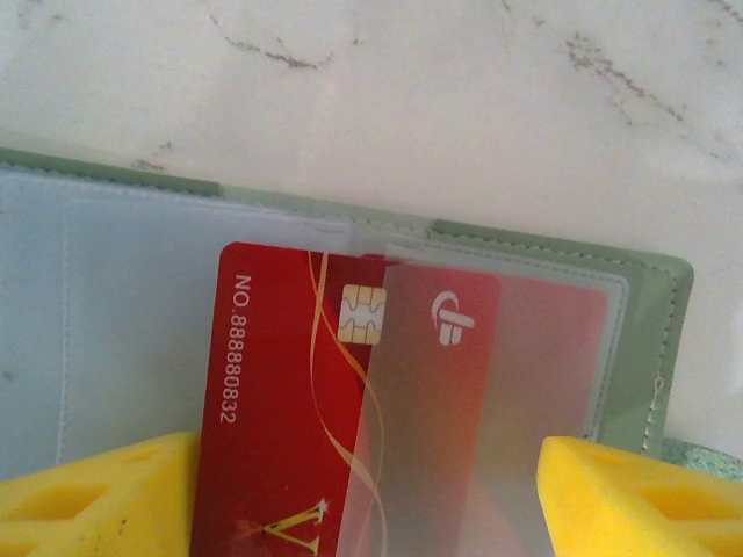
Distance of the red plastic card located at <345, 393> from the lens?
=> Roughly 8.3 cm
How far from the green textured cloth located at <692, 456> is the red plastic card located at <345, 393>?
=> Roughly 8.6 cm
